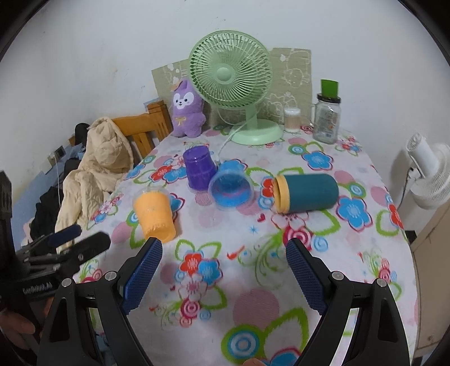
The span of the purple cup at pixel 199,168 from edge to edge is 0.060 metres.
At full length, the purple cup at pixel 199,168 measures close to 0.097 metres.
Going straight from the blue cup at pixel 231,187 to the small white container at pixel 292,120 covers 0.323 metres.
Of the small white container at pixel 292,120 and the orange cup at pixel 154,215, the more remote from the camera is the small white container.
